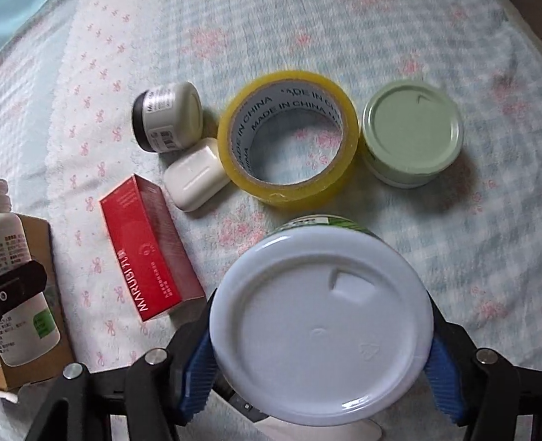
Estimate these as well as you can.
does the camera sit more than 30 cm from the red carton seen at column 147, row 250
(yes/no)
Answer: No.
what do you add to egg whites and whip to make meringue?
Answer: Sugar
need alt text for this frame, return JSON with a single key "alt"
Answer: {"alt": "Wrist-camera view of a black gripper at a white-lidded container, with assorted small items on a floral cloth"}
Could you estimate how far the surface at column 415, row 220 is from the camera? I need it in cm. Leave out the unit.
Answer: 20.6
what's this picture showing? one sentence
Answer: A black robot gripper is around a container with a big white lid, over a patterned cloth with several household items on it.
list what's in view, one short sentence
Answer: There's a white-lidded container, a yellow tape roll, a pale green lidded container, a red box, a small white case, some white bottles and a brown box.
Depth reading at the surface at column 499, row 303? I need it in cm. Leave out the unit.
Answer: 17.5
